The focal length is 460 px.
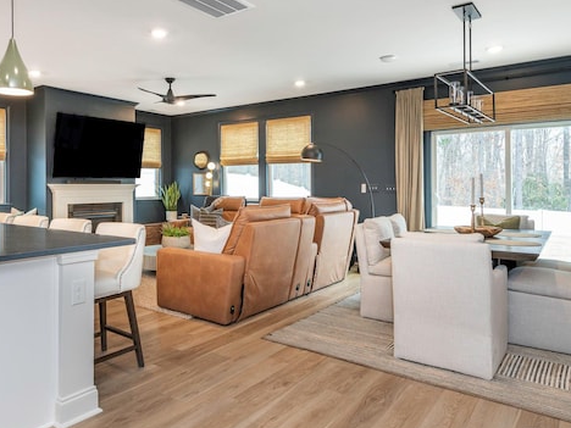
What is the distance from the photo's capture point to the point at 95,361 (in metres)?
2.57

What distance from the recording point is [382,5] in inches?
147

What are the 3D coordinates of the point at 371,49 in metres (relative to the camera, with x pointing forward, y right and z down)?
(4.95, 0.92, -1.77)

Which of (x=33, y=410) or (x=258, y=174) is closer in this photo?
(x=33, y=410)

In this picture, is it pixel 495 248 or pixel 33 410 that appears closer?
pixel 33 410

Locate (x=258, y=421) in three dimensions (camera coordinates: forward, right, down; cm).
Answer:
(233, -14, 105)

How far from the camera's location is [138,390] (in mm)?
2612

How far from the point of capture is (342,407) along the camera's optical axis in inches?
98.3

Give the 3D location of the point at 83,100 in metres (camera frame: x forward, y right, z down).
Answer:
(6.94, -3.16, -1.77)

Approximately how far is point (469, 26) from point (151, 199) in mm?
6440

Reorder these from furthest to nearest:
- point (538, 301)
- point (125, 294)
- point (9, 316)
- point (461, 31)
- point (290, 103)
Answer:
point (290, 103) > point (461, 31) > point (538, 301) > point (125, 294) > point (9, 316)

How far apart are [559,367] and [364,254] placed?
163 centimetres

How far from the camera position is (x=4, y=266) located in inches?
77.9

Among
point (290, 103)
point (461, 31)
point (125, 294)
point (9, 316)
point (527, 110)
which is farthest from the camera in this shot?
point (290, 103)

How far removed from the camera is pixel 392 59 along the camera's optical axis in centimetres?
533

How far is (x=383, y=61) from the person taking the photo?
5.44 m

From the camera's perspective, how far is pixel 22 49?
4.58 m

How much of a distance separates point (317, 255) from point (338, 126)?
2.80 m

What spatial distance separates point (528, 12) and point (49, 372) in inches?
175

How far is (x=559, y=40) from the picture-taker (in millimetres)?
4749

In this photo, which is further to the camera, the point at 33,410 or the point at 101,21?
the point at 101,21

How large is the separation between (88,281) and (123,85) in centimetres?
490

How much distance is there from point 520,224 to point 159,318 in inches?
149
